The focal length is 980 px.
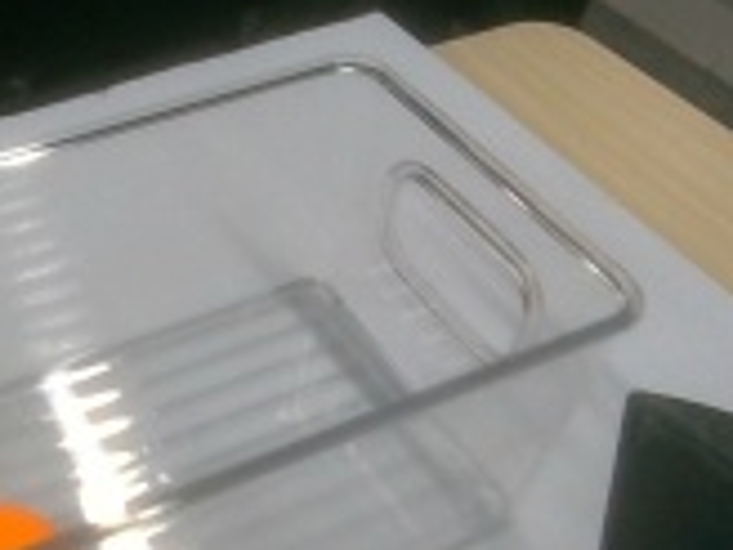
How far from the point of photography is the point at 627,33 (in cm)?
188.2

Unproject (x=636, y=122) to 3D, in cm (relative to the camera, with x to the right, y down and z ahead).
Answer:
(10.1, -5.7, 41.8)

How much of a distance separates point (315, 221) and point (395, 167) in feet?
0.112

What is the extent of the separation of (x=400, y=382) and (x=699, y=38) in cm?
176.7

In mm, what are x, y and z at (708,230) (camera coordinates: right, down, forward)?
(114, -14, 374)

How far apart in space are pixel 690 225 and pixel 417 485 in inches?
8.19

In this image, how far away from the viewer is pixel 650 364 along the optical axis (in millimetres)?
293

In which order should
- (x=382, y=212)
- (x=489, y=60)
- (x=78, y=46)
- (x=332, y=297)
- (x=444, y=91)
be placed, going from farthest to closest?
(x=78, y=46)
(x=489, y=60)
(x=444, y=91)
(x=332, y=297)
(x=382, y=212)

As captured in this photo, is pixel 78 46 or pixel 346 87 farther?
pixel 78 46

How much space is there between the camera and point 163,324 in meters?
0.269

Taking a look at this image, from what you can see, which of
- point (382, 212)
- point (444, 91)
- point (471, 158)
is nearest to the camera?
point (471, 158)

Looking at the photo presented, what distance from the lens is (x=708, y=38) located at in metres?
1.896

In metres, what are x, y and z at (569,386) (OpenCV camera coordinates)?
(0.038, 0.022, 0.202)

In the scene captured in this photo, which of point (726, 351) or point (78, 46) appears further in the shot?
point (78, 46)

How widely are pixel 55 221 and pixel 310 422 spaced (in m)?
0.084

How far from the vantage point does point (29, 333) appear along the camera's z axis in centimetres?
24.4

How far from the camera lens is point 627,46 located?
72.44 inches

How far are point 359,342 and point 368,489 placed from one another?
93 millimetres

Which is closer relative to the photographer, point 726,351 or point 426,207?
point 426,207

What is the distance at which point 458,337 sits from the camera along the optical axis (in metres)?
0.247

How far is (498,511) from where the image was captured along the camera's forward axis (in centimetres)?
24.2

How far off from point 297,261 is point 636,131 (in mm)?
181

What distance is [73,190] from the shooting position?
0.219 metres
